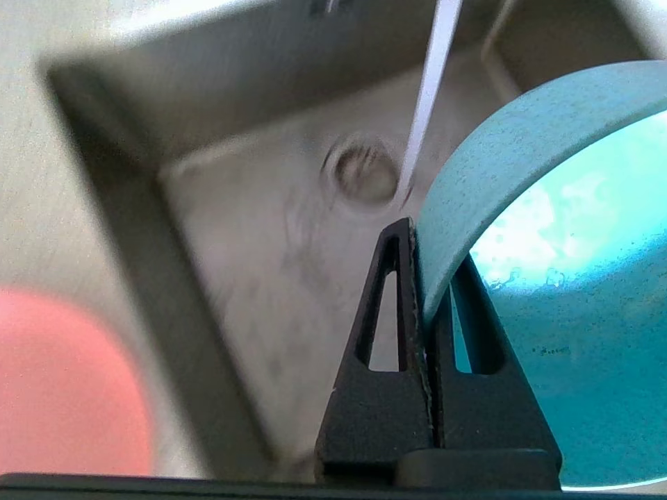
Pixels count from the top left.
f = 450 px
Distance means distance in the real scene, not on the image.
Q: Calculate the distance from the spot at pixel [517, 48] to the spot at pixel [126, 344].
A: The distance is about 55.9 cm.
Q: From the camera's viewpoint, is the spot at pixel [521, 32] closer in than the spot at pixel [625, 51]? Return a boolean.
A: false
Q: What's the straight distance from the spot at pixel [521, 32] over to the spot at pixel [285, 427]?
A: The distance is about 55.6 cm.
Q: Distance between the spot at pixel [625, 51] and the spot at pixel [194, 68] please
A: Just about 42.7 cm.
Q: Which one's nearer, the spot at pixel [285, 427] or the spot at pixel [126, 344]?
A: Looks like the spot at pixel [126, 344].
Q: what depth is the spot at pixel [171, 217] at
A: Around 55.9 cm.
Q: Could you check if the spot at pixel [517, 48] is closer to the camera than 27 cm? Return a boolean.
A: false
